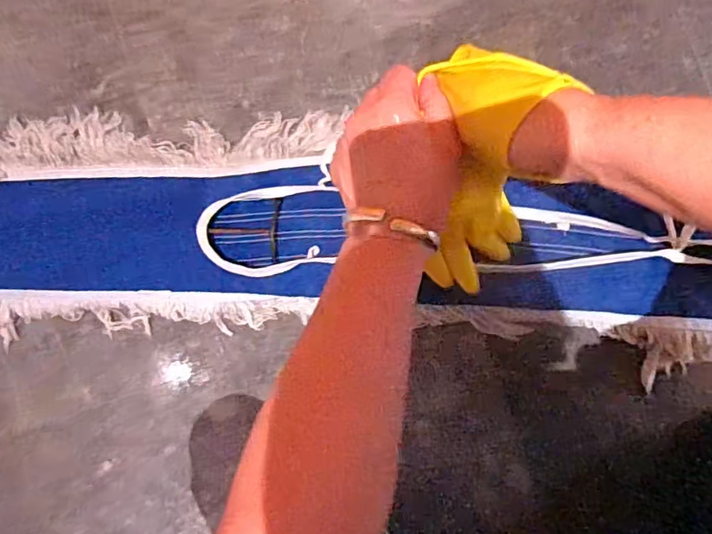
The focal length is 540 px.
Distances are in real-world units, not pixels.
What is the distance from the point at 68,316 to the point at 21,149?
0.699 feet

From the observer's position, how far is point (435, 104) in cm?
35.2

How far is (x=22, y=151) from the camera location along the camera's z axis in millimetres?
645

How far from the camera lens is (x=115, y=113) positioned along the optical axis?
642 millimetres

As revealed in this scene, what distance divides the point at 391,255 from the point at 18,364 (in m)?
0.582

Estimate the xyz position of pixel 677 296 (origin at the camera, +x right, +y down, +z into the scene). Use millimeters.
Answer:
(312, 28, 535)

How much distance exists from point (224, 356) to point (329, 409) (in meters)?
0.382

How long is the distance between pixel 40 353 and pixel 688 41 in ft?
2.701

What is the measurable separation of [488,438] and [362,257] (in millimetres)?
351

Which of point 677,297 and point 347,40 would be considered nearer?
point 677,297

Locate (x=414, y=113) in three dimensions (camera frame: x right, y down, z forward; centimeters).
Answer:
(3.5, -9.4, 32.6)

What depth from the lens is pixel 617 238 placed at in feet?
1.807

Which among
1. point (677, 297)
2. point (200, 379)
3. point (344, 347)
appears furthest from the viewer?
point (200, 379)

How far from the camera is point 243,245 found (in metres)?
0.596

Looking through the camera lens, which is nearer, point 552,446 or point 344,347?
point 344,347

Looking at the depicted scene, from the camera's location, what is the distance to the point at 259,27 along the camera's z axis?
0.614m

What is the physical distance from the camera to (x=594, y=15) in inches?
21.88

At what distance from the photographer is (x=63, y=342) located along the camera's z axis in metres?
0.670

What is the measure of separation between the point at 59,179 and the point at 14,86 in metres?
0.144

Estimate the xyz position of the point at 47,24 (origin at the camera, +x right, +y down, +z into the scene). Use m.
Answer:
(-0.383, -0.301, 0.646)

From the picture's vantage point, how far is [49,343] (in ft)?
2.199

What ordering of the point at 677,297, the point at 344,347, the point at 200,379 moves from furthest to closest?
the point at 200,379
the point at 677,297
the point at 344,347
